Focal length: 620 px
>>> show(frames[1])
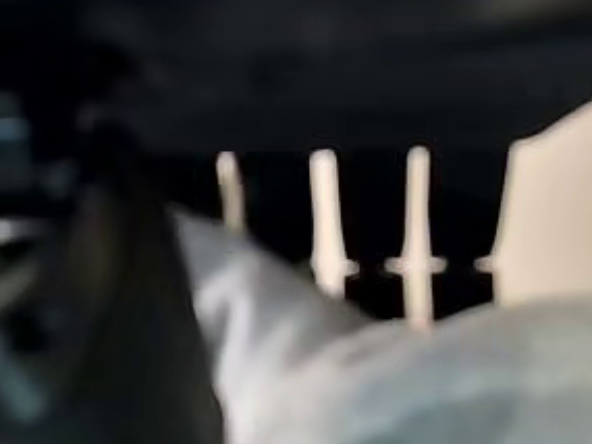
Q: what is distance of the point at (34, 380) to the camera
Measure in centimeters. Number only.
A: 6
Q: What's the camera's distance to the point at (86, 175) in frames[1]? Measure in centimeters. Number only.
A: 7
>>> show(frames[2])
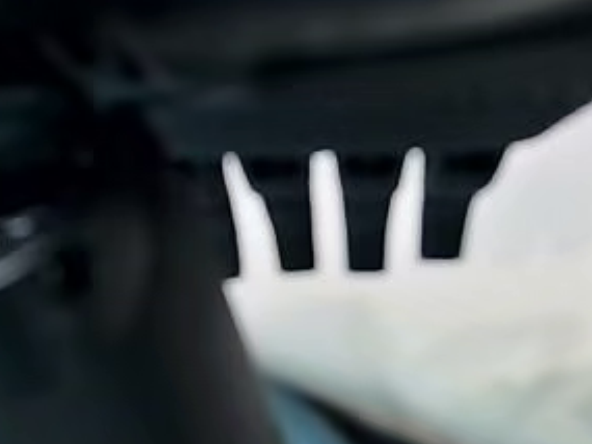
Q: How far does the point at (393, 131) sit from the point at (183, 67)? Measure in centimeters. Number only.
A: 2
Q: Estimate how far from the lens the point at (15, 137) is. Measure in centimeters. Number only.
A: 7
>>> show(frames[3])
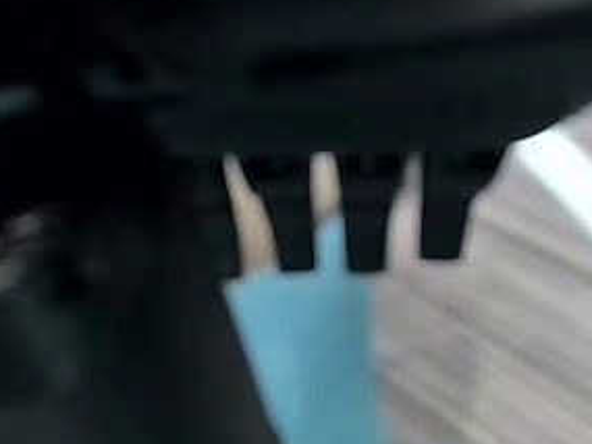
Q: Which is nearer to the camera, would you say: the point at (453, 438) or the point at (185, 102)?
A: point at (185, 102)
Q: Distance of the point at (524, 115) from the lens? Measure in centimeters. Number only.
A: 7
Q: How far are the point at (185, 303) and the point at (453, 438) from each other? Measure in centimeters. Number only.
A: 55
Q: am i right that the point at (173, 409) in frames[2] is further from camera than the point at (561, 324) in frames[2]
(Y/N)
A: N
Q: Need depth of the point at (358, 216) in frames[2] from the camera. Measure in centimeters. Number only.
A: 12
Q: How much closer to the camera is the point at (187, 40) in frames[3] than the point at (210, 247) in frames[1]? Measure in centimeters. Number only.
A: 7
